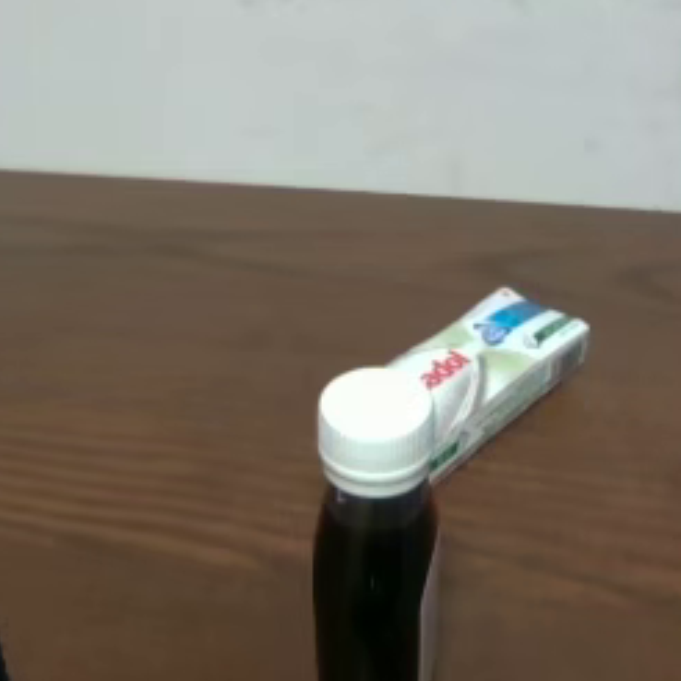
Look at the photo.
With y growing downward, would a filter keeping objects whose y is smaller than the y of the dark bottle at (380,513) keep the white cap at (372,402)?
Options: no | yes
=> yes
With pixel rows counted downward from the top edge, which has the smaller row number, the dark bottle at (380,513) or the white cap at (372,402)?
Options: the dark bottle | the white cap
=> the white cap
